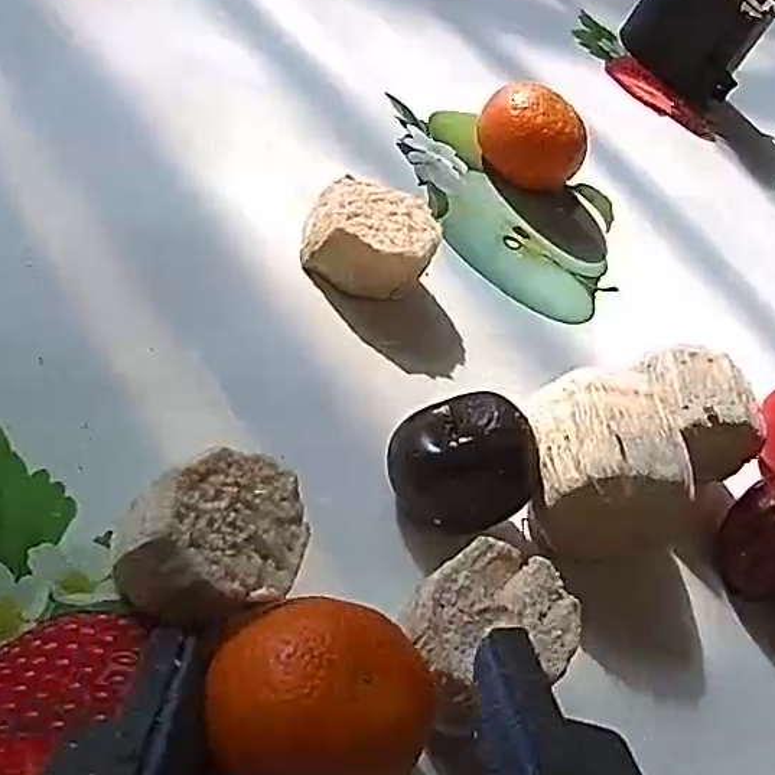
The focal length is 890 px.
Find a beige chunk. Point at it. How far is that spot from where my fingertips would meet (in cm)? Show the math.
Where the fingertips would meet: at (339, 651), depth ≈ 13.1 cm
Beige chunk: at (218, 539), depth ≈ 12.0 cm
Ahead = object depth − fingertip depth = 12.0 − 13.1 = -1.1 cm
Right of the fingertips ≈ -1.6 cm
Down from the fingertips ≈ -1.9 cm
Straight-line distance = √(ahead² + right² + down²) = √((-1.1)² + (-1.6)² + (-1.9)²) = 2.7 cm
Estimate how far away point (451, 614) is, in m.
0.13
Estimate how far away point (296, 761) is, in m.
0.11
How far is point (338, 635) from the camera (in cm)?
11.2
